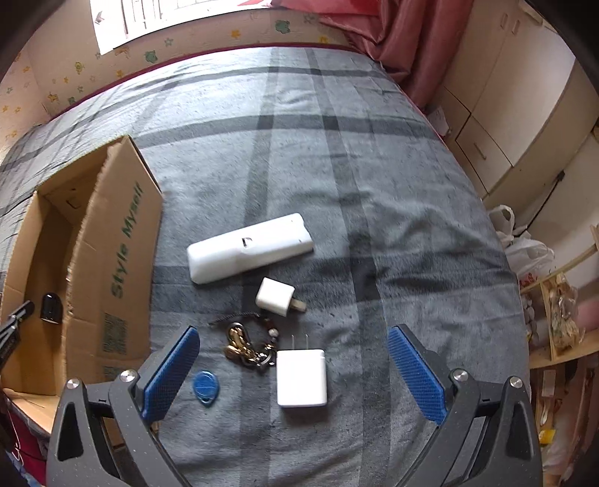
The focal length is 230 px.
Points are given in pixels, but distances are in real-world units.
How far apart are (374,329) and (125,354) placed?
0.762ft

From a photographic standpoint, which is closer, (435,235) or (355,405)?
(355,405)

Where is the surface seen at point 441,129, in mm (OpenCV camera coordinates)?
(782, -697, 904)

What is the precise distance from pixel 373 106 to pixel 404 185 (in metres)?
0.24

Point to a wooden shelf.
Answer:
[560, 357]

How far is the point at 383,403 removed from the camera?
17.5 centimetres

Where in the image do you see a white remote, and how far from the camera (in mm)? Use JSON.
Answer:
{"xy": [249, 253], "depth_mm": 229}

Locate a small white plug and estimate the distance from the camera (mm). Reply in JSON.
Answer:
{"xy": [275, 294], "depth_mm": 204}

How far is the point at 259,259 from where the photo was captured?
23.2 cm

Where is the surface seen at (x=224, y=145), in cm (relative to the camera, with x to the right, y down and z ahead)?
(-11.4, -18.2, 32.3)

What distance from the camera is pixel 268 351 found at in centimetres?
20.1

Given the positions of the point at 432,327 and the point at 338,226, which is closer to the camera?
the point at 432,327

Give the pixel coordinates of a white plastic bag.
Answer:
[524,247]

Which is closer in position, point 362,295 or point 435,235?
point 362,295

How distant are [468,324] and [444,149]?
32.8cm

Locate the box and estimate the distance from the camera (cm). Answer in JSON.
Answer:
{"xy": [124, 240], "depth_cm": 17.5}

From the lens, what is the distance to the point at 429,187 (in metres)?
0.29

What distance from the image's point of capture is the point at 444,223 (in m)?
0.26

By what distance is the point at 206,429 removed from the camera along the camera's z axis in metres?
0.16

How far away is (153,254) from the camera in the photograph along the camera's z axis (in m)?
0.23

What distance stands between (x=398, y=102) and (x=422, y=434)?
0.61m

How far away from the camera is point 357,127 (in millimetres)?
354

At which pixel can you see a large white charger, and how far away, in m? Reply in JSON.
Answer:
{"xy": [301, 378], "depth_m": 0.173}
